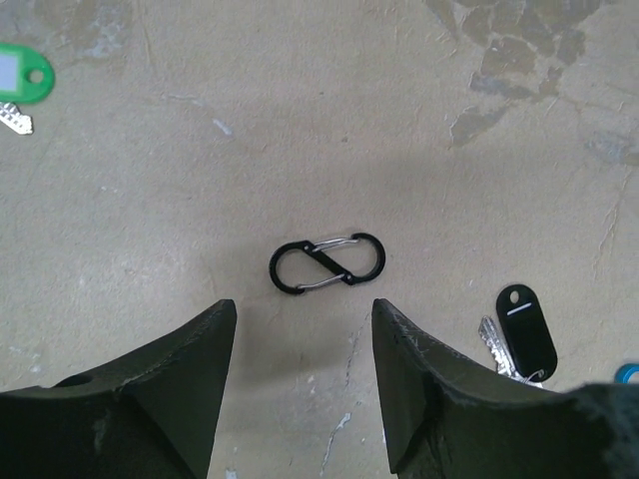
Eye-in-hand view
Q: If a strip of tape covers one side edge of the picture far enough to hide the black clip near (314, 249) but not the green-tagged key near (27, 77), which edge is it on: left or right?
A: Right.
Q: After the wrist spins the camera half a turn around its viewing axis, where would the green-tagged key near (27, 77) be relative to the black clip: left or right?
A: Right.
